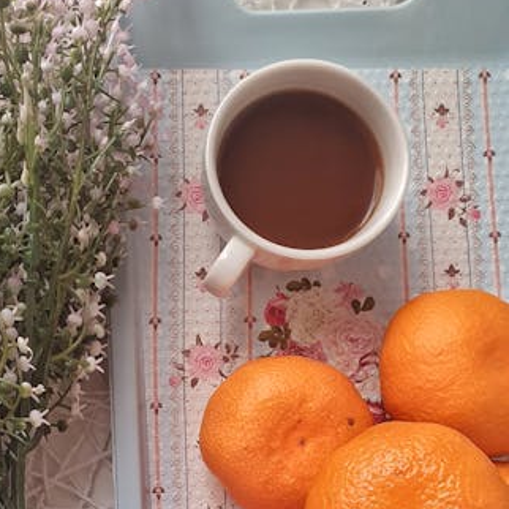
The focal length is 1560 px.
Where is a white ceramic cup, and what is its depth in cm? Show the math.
Pixel: (263, 247)
Edge pixels: (218, 294), (358, 76)
Size in the image = √((358 - 218)² + (294 - 76)²) = 259 px
Actual size ≈ 10.5 cm
Distance from the camera = focal length · actual size / size in the image = 1560 · 10.5 / 259 = 63.2 cm
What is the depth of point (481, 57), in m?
0.685
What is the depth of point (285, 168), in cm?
64.8
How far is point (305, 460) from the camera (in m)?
0.625
